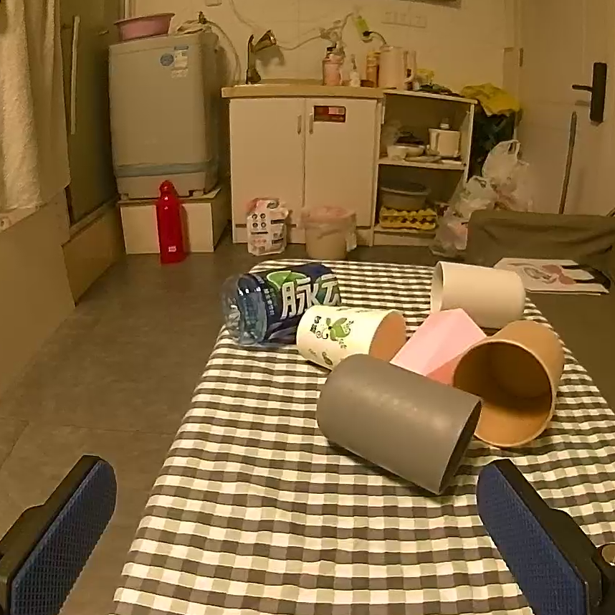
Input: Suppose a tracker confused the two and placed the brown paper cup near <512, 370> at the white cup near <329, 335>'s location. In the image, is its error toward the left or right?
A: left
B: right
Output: A
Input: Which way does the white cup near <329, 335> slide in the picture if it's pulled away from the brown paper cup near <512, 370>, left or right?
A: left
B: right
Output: A
